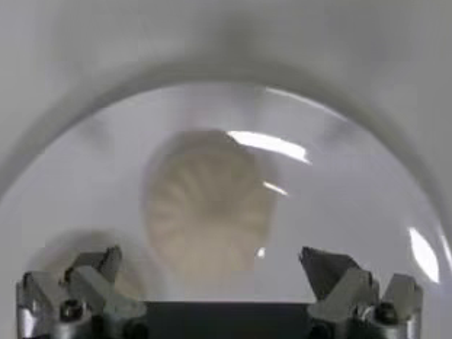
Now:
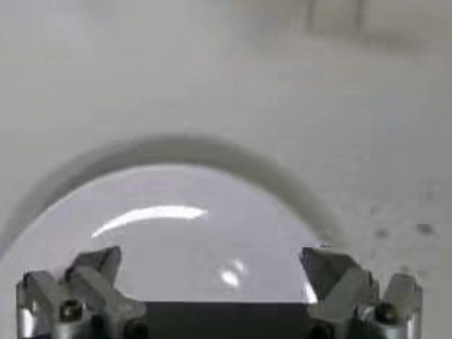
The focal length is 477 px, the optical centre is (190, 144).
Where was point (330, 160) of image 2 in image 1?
[409, 74]
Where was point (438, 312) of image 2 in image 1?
out of view
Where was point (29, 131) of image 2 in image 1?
[15, 54]
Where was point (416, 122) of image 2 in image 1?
out of view
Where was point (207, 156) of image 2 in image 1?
[249, 75]
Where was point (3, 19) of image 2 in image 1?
out of view
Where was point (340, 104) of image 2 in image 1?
out of view
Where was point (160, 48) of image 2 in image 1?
out of view
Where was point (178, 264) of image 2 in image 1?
[220, 218]
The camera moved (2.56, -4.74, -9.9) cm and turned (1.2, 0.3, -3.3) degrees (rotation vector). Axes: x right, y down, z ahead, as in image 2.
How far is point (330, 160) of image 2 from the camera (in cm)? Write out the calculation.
Same point in image 1: (409, 74)
Lens distortion: small
Without the rotation = (409, 74) rotated by (-1.2, -0.3, 3.3) degrees = (409, 97)
Parallax in x = 409 - 330 = 79 px
Pixels from centre = 409 - 190 = 219 px
Depth = (focal length * move right - pixels from centre * move ahead) / parallax = (477 * 2.56 - 219 * (-9.9)) / 79 = (1221.12 - (-2168.1)) / 79 = 3389.22 / 79 = 42.9 cm
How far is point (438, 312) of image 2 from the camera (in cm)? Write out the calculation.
Same point in image 1: out of view, so can't triangulate
Estimated depth ~ 43.3 cm
